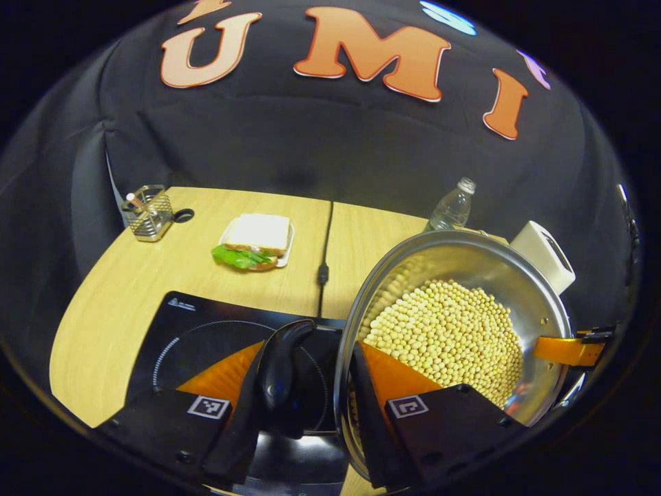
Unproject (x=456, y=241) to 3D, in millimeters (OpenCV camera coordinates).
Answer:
(125, -8, 193)

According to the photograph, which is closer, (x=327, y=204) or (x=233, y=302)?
(x=233, y=302)

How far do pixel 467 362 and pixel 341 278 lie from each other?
27.4 centimetres

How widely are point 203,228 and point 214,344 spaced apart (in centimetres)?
31.0

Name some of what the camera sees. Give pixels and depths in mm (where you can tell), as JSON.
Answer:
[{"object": "cooktop", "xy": [190, 331], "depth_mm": 209}, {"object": "black side handle", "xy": [279, 375], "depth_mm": 99}, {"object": "sandwich", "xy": [253, 241], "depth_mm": 360}, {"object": "wire caddy", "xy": [147, 212]}, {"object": "black cord", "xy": [323, 267]}, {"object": "pot", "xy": [452, 324], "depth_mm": 181}]

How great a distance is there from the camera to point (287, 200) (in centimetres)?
56.6

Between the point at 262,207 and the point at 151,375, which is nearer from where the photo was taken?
the point at 151,375

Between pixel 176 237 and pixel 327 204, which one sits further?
pixel 327 204

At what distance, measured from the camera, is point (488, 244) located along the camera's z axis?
19.8cm

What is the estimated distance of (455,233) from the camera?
0.19 m

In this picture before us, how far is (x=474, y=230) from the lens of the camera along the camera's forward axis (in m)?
0.66

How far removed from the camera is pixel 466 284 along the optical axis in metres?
0.22

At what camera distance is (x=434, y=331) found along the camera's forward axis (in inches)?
6.98

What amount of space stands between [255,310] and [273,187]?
1.497 ft

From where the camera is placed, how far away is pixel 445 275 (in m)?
0.22

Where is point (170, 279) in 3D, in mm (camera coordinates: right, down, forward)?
(-271, 60, 299)

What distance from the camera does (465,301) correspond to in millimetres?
205

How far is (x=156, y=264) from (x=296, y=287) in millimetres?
269
